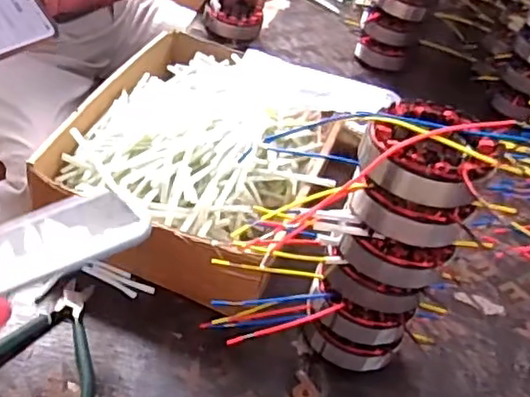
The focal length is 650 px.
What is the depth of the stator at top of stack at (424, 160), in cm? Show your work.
Edge pixels: (357, 152), (495, 152)
Real span: about 9.6 cm
Apparent span = 495 - 357 = 138 px
Depth = focal length * real span / apparent span = 650 * 9.6 / 138 = 45.2 cm
